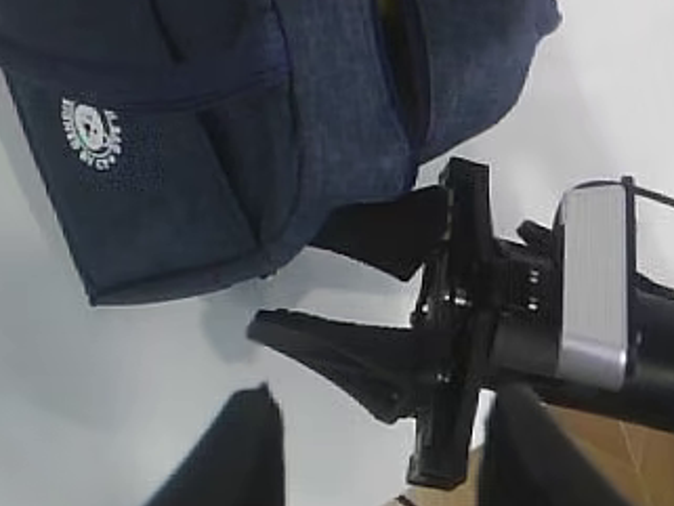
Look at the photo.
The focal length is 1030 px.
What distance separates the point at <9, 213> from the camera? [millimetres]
439 millimetres
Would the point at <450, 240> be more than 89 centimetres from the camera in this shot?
no
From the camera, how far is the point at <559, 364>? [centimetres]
36.3 centimetres
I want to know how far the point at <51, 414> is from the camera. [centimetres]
43.7 centimetres
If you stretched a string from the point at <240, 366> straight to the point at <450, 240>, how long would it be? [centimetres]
15.4 centimetres
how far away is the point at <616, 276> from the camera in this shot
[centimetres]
36.1 centimetres
